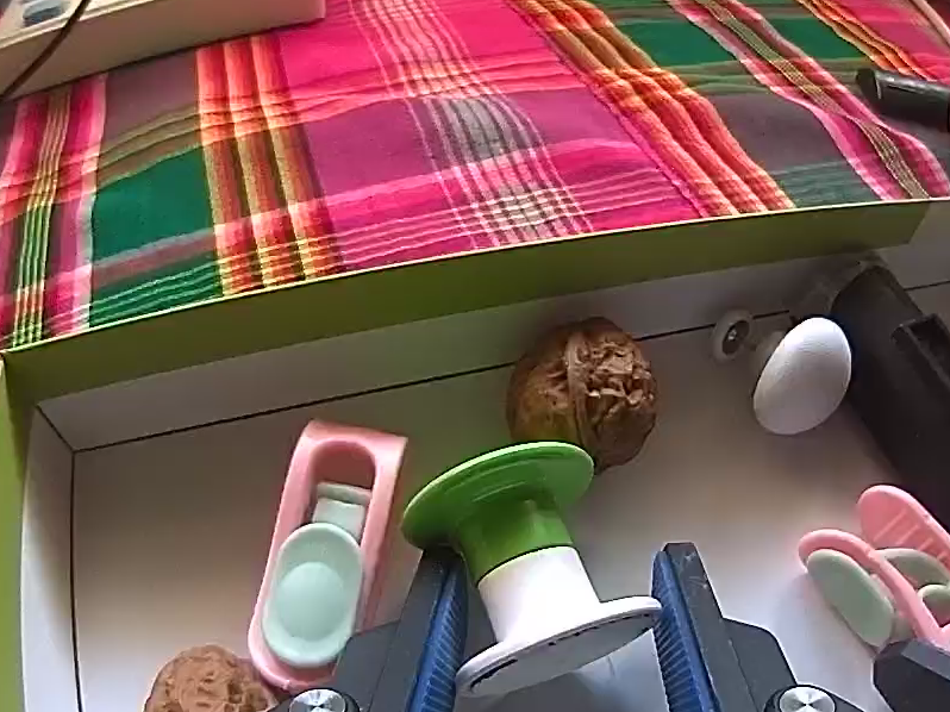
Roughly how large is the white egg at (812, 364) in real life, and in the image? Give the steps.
Physical size ≈ 2.6 cm
Opposite edges: (772, 433), (837, 325)
Size in the image = √((837 − 772)² + (433 − 325)²) = 126 px
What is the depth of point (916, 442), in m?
0.140
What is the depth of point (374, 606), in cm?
10.9
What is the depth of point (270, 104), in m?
0.206
